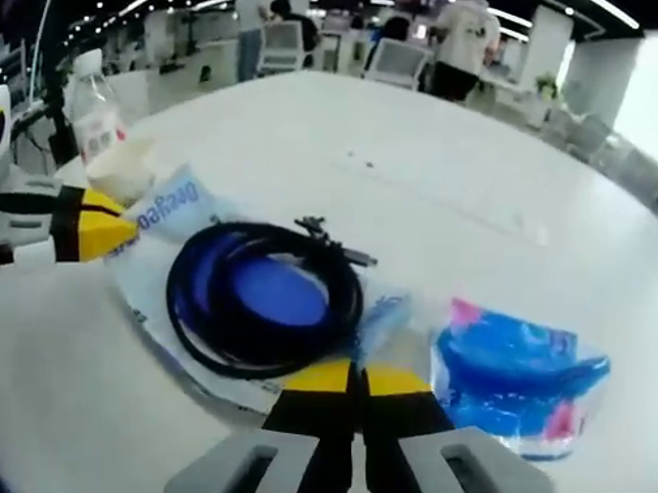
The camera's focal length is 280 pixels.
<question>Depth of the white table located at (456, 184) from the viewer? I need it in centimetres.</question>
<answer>~31.7 cm</answer>
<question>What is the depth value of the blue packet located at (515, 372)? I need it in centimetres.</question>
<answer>~11.8 cm</answer>
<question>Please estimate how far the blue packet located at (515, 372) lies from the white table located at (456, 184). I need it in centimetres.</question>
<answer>~25.6 cm</answer>
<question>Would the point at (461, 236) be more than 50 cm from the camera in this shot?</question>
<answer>no</answer>
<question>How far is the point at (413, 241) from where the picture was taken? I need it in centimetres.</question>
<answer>~23.4 cm</answer>
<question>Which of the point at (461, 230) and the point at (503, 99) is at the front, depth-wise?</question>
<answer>the point at (461, 230)</answer>
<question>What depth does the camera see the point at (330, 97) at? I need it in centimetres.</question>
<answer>~57.0 cm</answer>
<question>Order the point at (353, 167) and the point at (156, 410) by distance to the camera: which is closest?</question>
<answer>the point at (156, 410)</answer>
